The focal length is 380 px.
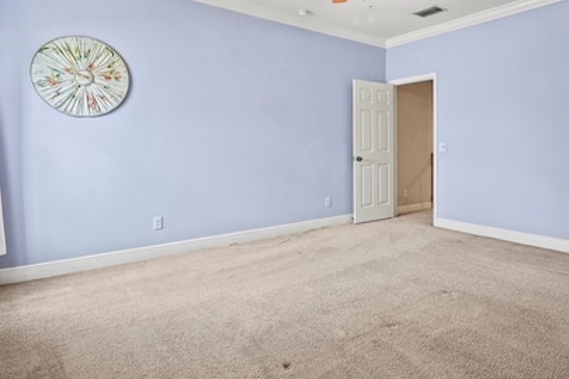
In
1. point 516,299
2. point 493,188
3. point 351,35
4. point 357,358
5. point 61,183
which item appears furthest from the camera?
point 351,35

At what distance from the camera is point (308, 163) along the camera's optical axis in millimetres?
4990

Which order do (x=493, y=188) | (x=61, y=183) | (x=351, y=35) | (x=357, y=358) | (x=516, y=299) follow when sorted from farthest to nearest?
(x=351, y=35), (x=493, y=188), (x=61, y=183), (x=516, y=299), (x=357, y=358)

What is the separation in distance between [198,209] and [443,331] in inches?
111

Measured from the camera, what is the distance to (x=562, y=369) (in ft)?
5.94

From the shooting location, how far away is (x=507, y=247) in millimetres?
3899

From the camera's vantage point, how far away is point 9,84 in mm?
3381

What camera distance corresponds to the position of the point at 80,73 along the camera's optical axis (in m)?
3.59

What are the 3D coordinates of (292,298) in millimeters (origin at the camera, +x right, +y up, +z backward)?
(94, -790, -2915)

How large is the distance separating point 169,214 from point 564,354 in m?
3.52

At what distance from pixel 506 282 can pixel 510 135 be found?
1.99 meters

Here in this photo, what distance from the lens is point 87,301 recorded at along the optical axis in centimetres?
311

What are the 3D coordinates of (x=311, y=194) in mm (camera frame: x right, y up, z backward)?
(398, -44, -5054)

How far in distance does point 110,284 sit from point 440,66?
4494mm

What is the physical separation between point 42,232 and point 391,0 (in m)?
4.04

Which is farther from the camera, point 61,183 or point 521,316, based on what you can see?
point 61,183

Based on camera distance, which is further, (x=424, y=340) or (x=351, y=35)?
(x=351, y=35)

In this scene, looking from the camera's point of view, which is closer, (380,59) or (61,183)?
(61,183)

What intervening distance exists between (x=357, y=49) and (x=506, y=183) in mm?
2764

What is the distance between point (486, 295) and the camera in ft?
8.96

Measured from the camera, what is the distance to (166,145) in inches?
159

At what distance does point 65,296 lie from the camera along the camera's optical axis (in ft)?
10.5

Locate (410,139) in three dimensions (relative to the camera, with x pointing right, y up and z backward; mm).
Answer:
(2331, 918, -6531)
